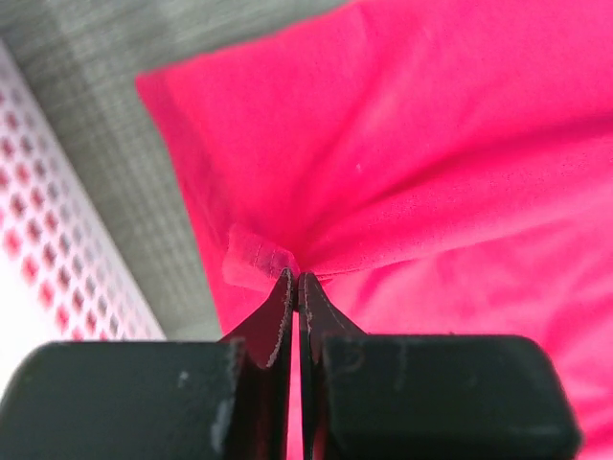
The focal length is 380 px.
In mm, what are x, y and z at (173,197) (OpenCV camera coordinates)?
(-70, -18, 198)

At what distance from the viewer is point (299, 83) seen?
0.173 metres

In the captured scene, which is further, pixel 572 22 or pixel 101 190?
pixel 101 190

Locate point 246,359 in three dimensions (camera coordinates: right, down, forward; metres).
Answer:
(-0.006, 0.013, 0.038)

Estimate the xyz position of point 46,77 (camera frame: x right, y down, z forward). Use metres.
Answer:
(-0.126, -0.075, 0.179)

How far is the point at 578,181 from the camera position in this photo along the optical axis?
0.178 metres

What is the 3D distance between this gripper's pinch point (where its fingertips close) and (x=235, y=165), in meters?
0.072

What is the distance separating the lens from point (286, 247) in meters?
0.199

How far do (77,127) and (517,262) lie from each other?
0.239 meters

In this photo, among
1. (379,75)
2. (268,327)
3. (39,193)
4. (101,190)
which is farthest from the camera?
(101,190)

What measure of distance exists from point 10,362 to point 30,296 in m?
0.026

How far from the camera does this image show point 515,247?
19.7cm

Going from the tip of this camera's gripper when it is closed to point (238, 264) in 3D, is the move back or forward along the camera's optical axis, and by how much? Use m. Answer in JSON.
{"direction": "forward", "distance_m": 0.042}

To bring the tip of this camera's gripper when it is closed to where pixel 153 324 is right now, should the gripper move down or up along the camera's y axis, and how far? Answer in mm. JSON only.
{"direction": "down", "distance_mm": 34}

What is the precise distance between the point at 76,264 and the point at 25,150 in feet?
0.166

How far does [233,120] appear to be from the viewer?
18.0cm

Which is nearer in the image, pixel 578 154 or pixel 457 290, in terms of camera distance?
pixel 578 154

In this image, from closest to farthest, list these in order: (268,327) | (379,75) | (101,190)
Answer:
(268,327), (379,75), (101,190)

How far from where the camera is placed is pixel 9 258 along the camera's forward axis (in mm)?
119

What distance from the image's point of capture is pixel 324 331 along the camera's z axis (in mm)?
86

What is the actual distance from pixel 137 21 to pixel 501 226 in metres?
0.197

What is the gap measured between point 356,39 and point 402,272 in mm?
117

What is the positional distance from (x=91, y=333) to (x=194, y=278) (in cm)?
7.0

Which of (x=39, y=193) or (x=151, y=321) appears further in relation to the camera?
(x=151, y=321)

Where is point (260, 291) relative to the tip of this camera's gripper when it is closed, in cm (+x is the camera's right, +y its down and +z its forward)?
(-2.3, 1.4, 5.7)

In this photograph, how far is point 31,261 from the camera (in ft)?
0.425

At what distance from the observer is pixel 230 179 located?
7.48 inches
